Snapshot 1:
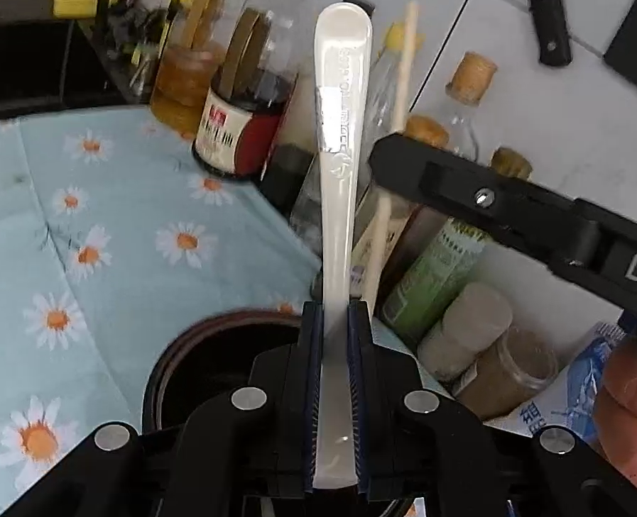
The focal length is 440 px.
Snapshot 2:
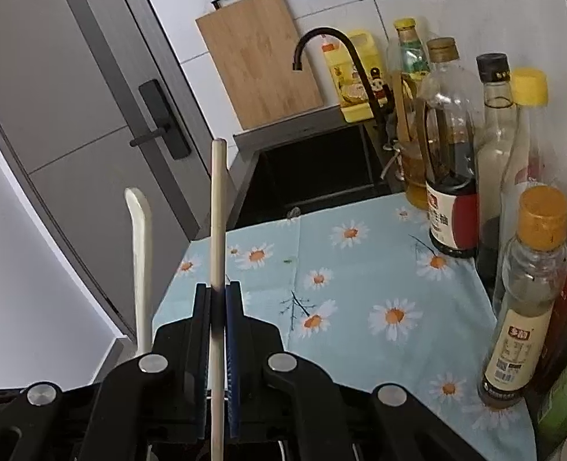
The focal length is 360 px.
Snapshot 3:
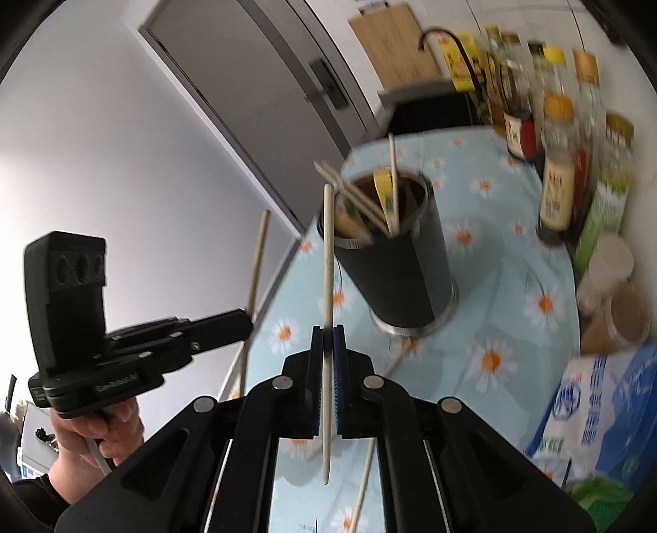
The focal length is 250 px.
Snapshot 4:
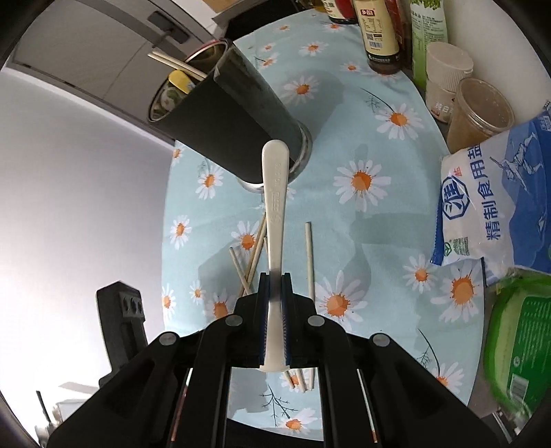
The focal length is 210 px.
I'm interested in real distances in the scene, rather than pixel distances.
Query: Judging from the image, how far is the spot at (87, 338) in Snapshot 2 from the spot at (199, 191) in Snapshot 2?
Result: Measured point to point, the spot at (87, 338) in Snapshot 2 and the spot at (199, 191) in Snapshot 2 are 1047mm apart.
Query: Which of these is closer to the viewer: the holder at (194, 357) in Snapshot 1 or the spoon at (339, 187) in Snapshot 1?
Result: Comparing the holder at (194, 357) in Snapshot 1 with the spoon at (339, 187) in Snapshot 1, the nearer to the camera is the spoon.
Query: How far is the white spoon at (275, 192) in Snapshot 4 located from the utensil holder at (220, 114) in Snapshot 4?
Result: Between the white spoon at (275, 192) in Snapshot 4 and the utensil holder at (220, 114) in Snapshot 4, the distance is 87mm.
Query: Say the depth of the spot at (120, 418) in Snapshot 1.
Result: Looking through the camera, the spot at (120, 418) in Snapshot 1 is about 277mm away.
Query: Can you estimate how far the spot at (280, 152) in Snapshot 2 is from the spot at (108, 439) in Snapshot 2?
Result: distance from the spot at (108, 439) in Snapshot 2 to the spot at (280, 152) in Snapshot 2 is roughly 982mm
